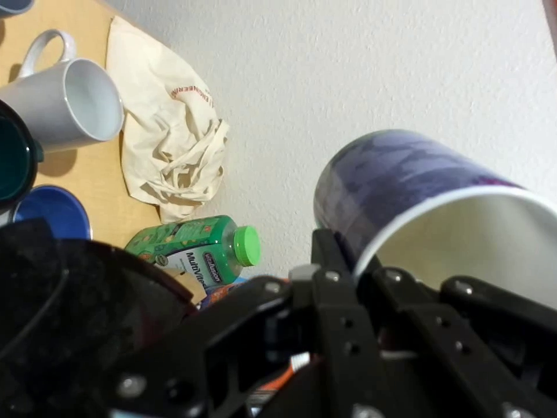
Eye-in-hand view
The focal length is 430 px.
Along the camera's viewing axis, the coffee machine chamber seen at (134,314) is 6.9 inches out.
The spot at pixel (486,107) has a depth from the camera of 31.2 inches.
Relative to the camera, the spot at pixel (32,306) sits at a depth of 5.2 inches.
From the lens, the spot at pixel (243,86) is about 36.8 inches away.
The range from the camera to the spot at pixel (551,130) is 30.0 inches.
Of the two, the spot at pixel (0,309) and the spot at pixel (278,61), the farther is the spot at pixel (278,61).
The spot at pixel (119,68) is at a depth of 28.8 inches.
